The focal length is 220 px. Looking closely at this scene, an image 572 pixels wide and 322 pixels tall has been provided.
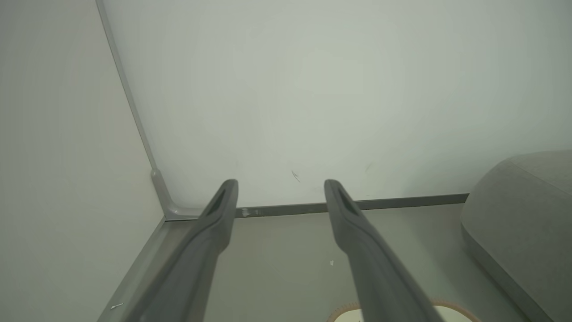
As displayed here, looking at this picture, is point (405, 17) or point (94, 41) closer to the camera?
point (94, 41)

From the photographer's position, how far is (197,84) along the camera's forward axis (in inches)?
24.16

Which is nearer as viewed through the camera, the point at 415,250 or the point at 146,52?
the point at 146,52

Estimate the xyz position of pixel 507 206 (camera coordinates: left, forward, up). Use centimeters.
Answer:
(-49.9, 46.7, -11.7)

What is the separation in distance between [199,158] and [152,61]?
0.308 m

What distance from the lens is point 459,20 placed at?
0.553m

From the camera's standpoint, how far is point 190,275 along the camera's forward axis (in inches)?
2.38

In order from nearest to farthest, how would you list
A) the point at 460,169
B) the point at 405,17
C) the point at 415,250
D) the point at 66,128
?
the point at 66,128 < the point at 405,17 < the point at 415,250 < the point at 460,169

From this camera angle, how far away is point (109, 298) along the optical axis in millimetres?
490

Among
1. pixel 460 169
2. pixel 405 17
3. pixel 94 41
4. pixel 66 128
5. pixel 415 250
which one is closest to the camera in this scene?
pixel 66 128

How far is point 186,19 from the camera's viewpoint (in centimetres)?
54.1

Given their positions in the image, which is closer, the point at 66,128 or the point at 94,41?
the point at 66,128

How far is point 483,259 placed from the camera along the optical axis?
55.0cm

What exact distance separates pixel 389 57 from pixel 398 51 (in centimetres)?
2.8

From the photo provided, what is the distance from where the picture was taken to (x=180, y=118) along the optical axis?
655 millimetres

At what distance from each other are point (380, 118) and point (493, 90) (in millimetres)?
355

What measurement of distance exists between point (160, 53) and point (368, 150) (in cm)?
67.9

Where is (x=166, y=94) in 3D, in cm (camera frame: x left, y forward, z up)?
(34.4, 62.1, 17.5)

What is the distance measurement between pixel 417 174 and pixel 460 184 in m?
0.194

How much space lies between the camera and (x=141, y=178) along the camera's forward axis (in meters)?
0.644

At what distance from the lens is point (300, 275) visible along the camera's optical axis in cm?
61.0

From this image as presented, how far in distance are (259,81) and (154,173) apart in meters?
0.444

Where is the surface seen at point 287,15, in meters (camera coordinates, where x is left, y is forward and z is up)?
(-0.004, 0.543, 0.351)
